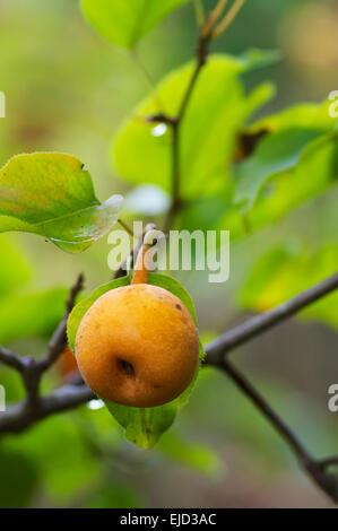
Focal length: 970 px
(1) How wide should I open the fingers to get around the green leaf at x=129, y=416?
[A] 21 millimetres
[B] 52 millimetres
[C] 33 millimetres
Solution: B
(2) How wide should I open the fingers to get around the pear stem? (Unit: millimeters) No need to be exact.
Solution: 5 millimetres.
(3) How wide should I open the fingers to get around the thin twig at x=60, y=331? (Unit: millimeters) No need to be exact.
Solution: 5 millimetres.
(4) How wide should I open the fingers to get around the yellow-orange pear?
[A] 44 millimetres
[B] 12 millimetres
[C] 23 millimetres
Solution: A
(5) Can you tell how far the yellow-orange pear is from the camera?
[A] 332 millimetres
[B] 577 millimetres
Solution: A
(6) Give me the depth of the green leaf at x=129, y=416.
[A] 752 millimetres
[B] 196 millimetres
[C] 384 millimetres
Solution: C
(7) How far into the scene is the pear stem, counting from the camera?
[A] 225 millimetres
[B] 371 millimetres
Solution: B
